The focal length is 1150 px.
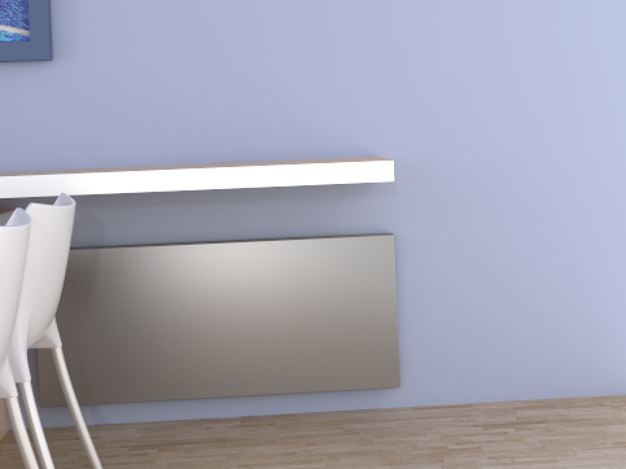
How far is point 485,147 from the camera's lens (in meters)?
3.81

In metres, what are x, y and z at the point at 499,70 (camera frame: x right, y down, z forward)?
(0.62, -0.55, 3.79)

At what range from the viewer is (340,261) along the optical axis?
375 cm

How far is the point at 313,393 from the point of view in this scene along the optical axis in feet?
12.7

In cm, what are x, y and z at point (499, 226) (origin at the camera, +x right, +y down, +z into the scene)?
(62, -3, 384)

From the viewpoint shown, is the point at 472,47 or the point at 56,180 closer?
the point at 56,180

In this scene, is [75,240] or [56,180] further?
[75,240]

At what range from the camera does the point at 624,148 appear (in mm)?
3833

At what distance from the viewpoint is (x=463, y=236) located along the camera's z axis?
12.6ft

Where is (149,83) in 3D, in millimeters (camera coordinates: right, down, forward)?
(-533, -493, 3744)

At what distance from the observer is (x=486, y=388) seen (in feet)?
12.8

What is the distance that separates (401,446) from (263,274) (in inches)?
28.3

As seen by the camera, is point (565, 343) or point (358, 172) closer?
point (358, 172)

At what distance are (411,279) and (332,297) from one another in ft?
0.93

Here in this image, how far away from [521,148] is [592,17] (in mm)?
501

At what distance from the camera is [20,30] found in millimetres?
3642

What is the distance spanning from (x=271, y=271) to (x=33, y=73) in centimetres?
100

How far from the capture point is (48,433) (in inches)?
148

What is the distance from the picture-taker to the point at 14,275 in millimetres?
2379

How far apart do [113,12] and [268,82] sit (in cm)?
55

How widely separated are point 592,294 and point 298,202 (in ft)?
3.41
